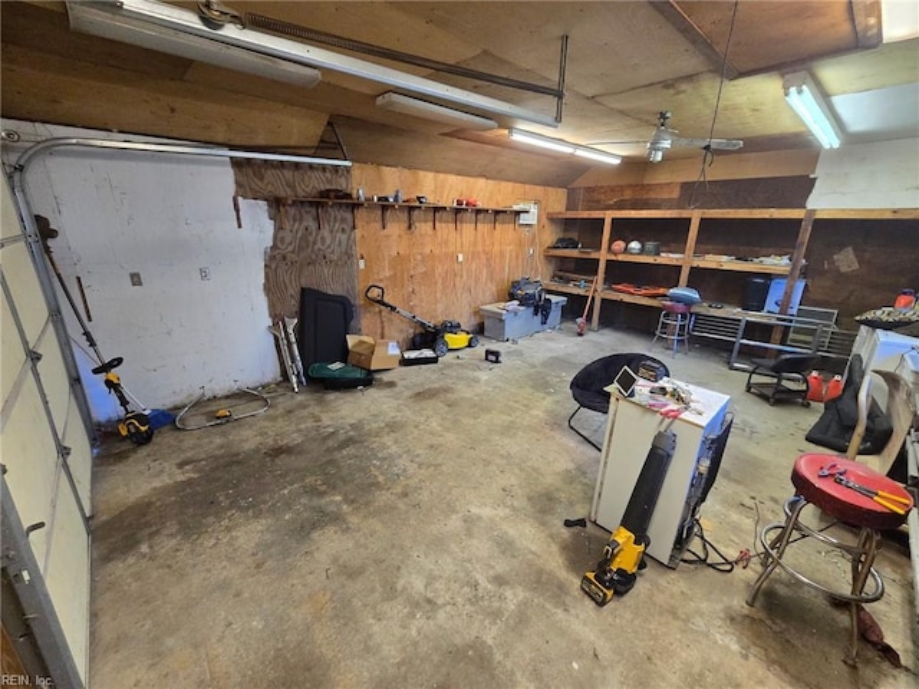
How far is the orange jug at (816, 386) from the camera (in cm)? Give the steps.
Edge pixels: (816, 371), (815, 402)
Physical span: about 32.1 cm
Span in the image = sqrt((816 - 815)^2 + (402 - 371)^2) = 31 px
Focal length: about 380 px
Distance = focal length * physical span / span in the image = 380 * 32.1 / 31 = 393.5 cm
